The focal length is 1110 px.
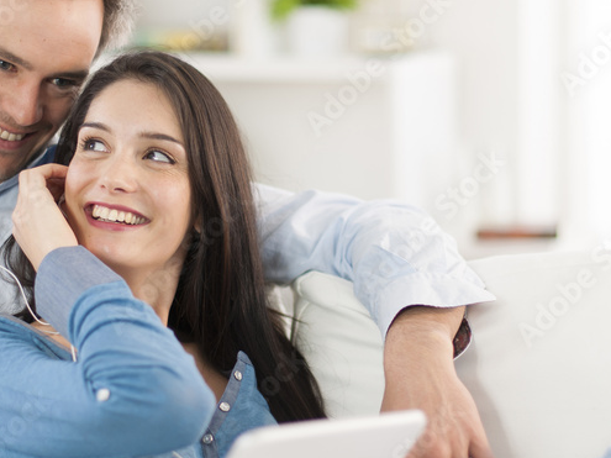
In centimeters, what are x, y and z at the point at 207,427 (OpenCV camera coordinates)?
(-12, 25, 139)

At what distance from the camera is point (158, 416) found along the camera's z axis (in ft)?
3.77

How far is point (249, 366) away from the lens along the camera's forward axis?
1492mm

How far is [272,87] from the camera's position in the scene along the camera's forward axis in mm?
3911

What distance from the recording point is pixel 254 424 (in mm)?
1428

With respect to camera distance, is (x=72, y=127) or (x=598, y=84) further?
(x=598, y=84)

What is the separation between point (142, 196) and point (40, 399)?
360 mm

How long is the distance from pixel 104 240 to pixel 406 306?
402mm

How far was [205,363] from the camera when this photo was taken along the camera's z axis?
5.06 ft

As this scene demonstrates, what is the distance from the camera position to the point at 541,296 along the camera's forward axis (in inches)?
60.0

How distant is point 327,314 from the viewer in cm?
161

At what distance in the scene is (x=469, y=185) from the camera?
3.85m

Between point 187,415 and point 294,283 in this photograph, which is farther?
point 294,283

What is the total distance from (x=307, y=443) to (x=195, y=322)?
2.16ft

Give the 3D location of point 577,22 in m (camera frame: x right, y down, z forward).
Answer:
(0.90, -0.69, 3.73)

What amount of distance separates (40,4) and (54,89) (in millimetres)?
131

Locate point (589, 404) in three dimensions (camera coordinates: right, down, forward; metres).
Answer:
(0.36, 0.23, 1.43)

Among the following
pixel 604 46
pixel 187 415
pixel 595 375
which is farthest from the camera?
pixel 604 46

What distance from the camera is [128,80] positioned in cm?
153

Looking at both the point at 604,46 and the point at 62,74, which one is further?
the point at 604,46

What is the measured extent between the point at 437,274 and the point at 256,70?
2.34 meters

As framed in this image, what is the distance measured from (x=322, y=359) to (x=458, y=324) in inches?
8.3

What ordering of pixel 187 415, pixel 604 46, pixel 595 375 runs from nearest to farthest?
pixel 187 415
pixel 595 375
pixel 604 46
